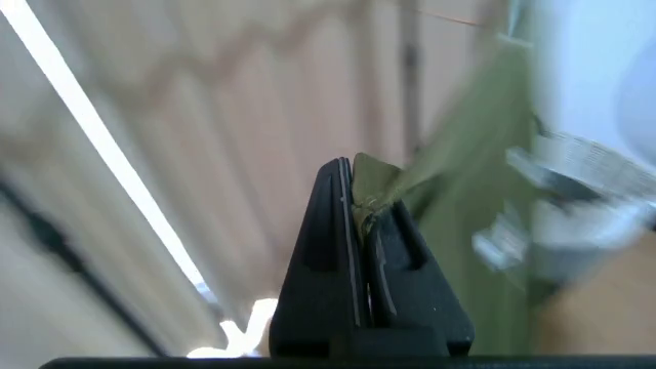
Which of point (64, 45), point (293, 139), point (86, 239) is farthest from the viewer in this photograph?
point (293, 139)

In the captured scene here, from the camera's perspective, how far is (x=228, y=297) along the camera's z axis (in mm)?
1059

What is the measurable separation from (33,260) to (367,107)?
927 mm

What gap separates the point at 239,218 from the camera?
95.1 centimetres

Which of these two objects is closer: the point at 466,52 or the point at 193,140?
the point at 193,140

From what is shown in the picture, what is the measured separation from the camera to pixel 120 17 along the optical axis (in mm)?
613

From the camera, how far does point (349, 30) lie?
2.994 ft

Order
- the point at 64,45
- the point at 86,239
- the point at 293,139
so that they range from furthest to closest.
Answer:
the point at 293,139 > the point at 86,239 > the point at 64,45

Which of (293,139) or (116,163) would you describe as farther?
(293,139)

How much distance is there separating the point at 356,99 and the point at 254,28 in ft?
1.214

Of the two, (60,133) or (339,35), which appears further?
(339,35)

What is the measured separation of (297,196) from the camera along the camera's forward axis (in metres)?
1.039

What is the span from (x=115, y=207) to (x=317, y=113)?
0.564 metres

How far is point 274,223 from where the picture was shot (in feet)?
3.407

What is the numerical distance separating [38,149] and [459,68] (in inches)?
48.84

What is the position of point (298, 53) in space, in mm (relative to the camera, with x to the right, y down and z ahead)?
(-64, -336, 857)

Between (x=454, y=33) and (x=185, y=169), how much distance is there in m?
0.972

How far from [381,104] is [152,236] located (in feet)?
2.530

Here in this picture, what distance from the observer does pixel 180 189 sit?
82.5 cm

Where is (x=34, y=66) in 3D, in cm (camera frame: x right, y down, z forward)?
(-51.8, -21.2, 59.4)

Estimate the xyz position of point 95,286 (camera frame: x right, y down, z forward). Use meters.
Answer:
(-0.557, 0.250, 0.810)

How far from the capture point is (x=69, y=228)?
732mm

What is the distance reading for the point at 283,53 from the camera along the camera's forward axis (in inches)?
33.04
